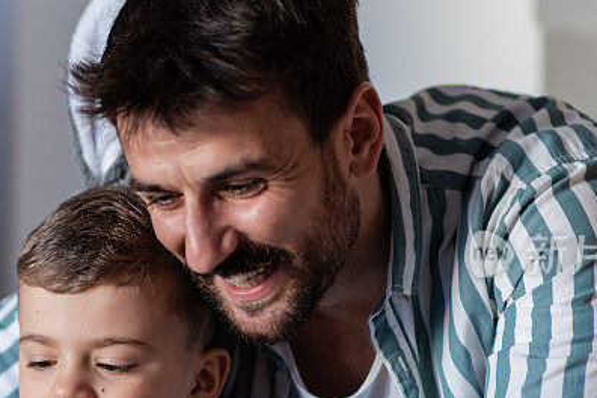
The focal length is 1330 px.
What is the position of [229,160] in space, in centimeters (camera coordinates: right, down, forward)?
(-6, -4, 124)

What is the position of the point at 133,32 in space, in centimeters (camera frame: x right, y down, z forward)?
(-16, -16, 132)

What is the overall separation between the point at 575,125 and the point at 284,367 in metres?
0.41

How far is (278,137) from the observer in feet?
4.22

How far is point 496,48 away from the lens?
8.27ft

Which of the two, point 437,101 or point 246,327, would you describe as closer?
point 246,327

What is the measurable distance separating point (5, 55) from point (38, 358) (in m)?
1.15

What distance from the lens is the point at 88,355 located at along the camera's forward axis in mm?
1335

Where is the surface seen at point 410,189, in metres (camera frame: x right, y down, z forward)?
(0.12, -0.01, 1.45)

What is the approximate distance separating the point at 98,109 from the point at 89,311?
0.20 metres

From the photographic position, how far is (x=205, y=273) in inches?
51.7

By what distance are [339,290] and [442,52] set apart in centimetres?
120

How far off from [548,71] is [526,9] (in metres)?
0.13

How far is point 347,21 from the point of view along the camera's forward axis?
1.42 m

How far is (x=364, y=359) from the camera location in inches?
59.5

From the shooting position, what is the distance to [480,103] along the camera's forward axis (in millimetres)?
1554

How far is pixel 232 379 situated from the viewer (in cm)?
153

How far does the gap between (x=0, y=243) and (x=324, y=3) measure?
3.77 feet

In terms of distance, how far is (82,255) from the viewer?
1.36 m
